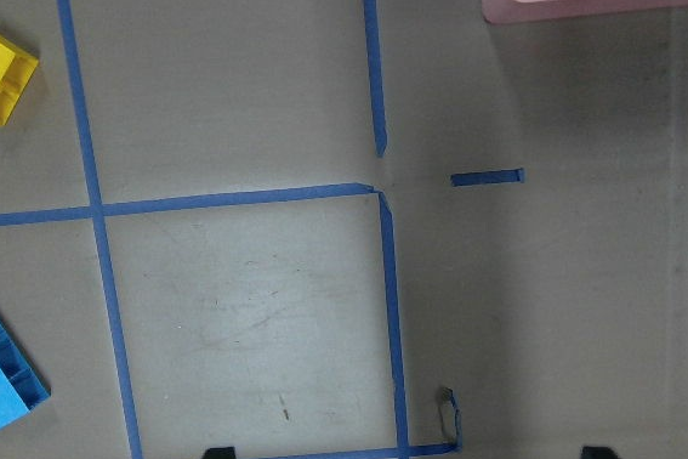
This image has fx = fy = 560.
How far ahead of your fingertips is the yellow block at (5,66), counting only the way the gripper faces?
A: 278 mm B: 176 mm C: 438 mm

A

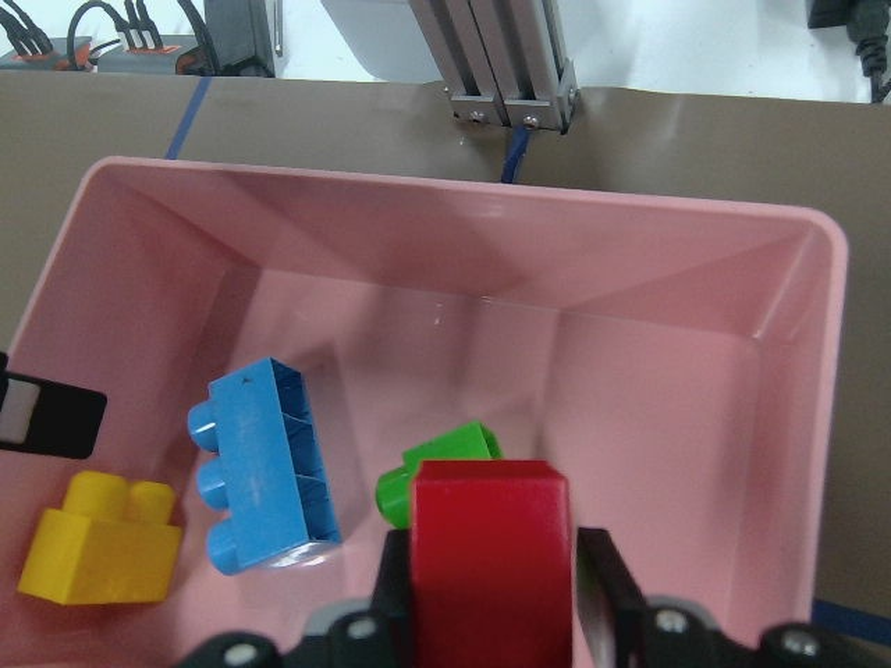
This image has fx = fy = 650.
How far ahead of your fingertips is the yellow block at (106,549), counting only the way the gripper faces?
A: 264 mm B: 134 mm

B

